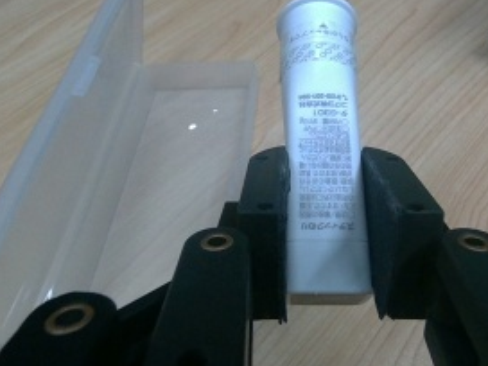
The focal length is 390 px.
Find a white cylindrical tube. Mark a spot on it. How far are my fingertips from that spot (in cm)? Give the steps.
Where the fingertips would meet: at (320, 194), depth: about 11.4 cm
White cylindrical tube: at (327, 248), depth: about 9.2 cm
Forward = object depth - fingertip depth = 9.2 - 11.4 = -2.2 cm
Right of the fingertips: about 0.0 cm
Down from the fingertips: about 1.1 cm
Total distance = sqrt(forward^2 + right^2 + down^2) = sqrt((-2.2)^2 + 0.0^2 + 1.1^2) = 2.5 cm
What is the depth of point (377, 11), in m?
0.284
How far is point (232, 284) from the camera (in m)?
0.062
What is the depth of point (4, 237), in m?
0.103
